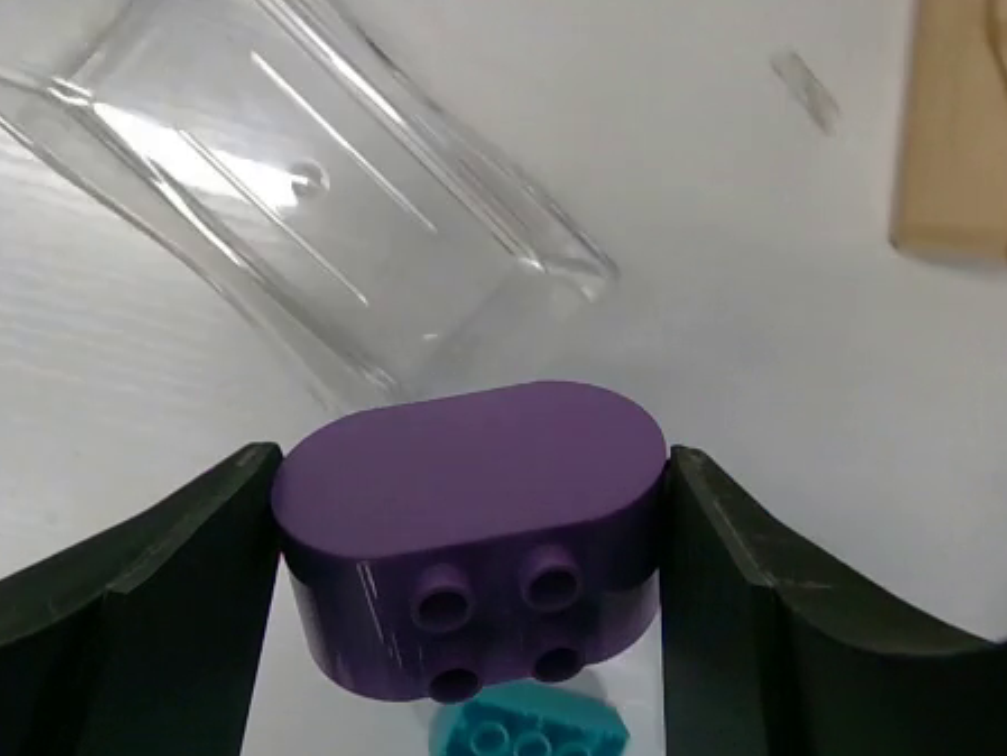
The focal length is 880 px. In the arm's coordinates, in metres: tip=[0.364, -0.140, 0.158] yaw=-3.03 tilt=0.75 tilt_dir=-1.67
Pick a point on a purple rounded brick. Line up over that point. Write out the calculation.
Purple rounded brick: pixel (472, 530)
Spot straight below the gripper: (446, 472)
Error right in the picture ≈ 0.000 m
Error up in the picture ≈ -0.001 m
Picture right, in the arm's axes = (cos(yaw), sin(yaw)) = (cos(-3.03), sin(-3.03)) = (-0.994, -0.111)
Picture up, in the arm's axes = (-sin(yaw), cos(yaw)) = (0.111, -0.994)
Move = error right × picture right + error up × picture up = 0.000 × (-0.994, -0.111) + (-0.001) × (0.111, -0.994) = (0.000, 0.001) m
Target = tip + move = (0.364, -0.140) + (0.000, 0.001) = (0.364, -0.139) m
Distance to move = √(0.000² + 0.001²) = 0.001 m
Lined up already (within 0.02 m)? 0.001 < 0.02, so yes
